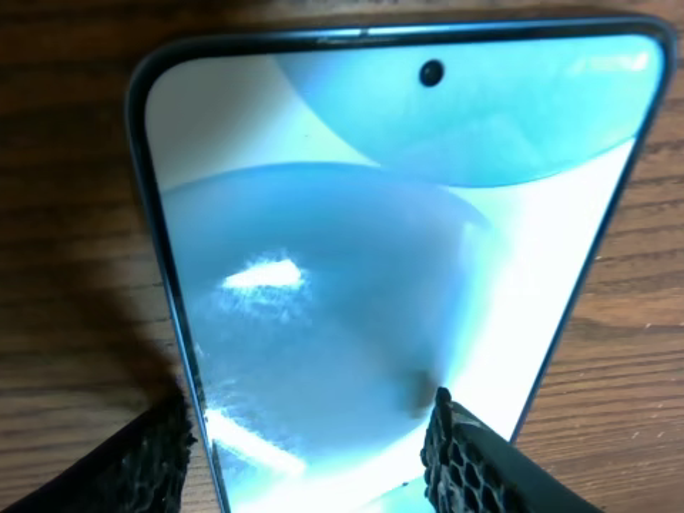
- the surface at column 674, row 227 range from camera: 10 cm.
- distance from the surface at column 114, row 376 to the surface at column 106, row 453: 2 cm.
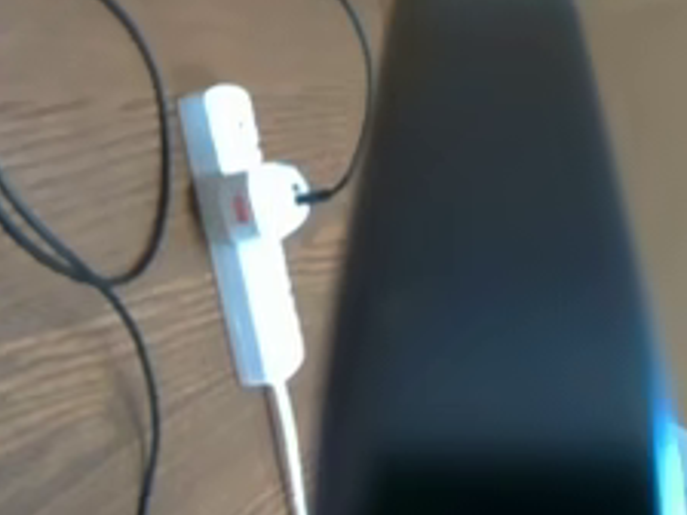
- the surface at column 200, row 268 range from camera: 69 cm.
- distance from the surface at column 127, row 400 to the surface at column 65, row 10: 23 cm.
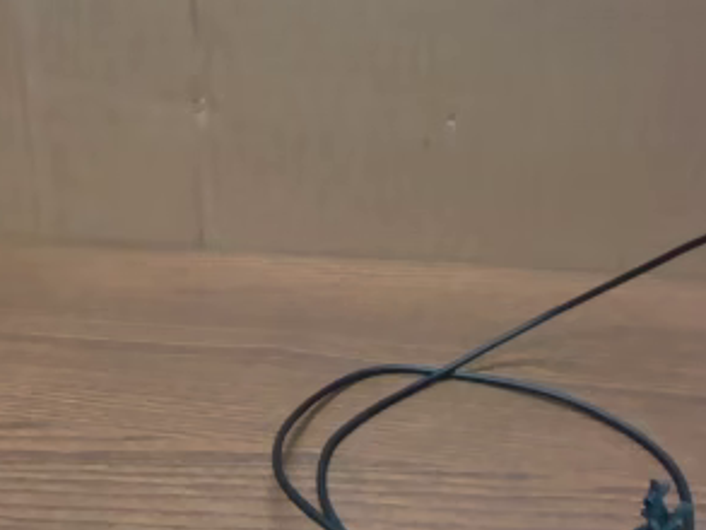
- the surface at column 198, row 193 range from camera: 64 cm.
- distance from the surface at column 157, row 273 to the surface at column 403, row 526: 32 cm.
